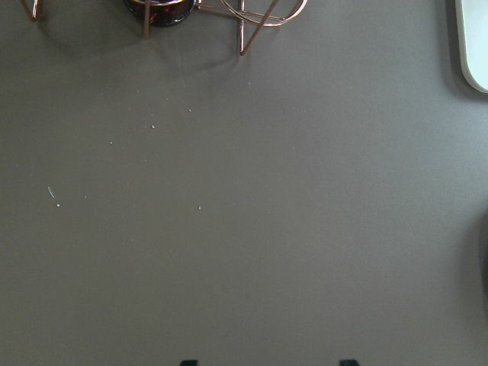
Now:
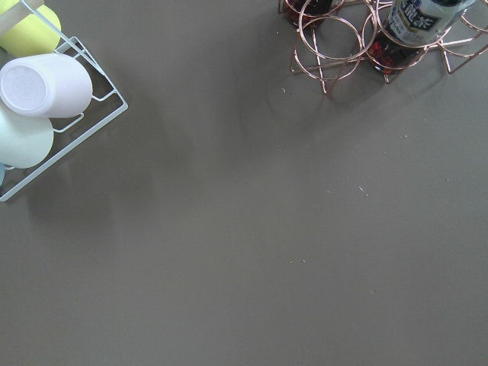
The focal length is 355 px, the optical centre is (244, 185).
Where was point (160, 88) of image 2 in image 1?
out of view
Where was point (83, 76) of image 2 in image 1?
out of view
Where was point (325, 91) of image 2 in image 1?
[34, 16]
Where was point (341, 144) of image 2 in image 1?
[39, 110]
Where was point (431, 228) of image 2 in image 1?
[154, 279]
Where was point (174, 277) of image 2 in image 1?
out of view
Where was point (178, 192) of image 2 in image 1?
out of view
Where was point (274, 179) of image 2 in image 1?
out of view
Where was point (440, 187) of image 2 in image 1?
[185, 217]
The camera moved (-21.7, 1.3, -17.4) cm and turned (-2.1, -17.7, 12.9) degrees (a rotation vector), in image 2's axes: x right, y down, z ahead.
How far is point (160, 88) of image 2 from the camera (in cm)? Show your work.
In image 1: out of view, so can't triangulate
Estimated depth ≈ 51.2 cm
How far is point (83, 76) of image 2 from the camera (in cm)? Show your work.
In image 1: out of view, so can't triangulate
Estimated depth ≈ 41.7 cm
